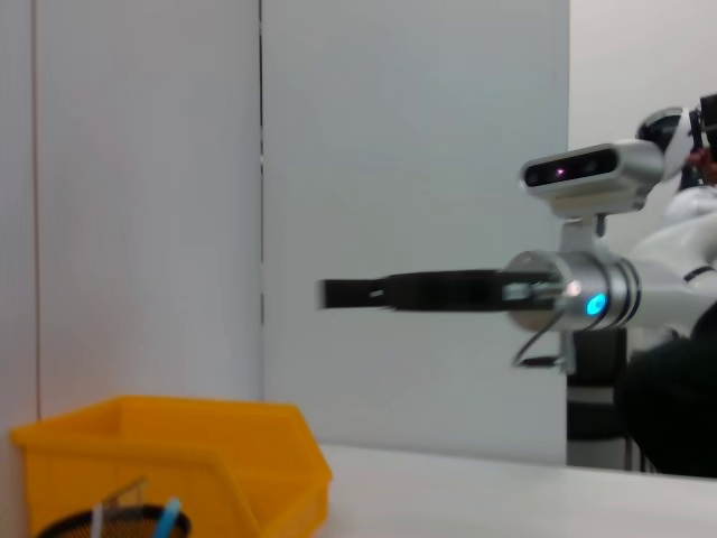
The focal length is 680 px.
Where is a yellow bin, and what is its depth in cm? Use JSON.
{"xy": [248, 471], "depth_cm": 60.4}
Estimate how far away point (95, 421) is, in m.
0.610
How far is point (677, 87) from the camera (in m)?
2.430
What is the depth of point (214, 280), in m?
0.814
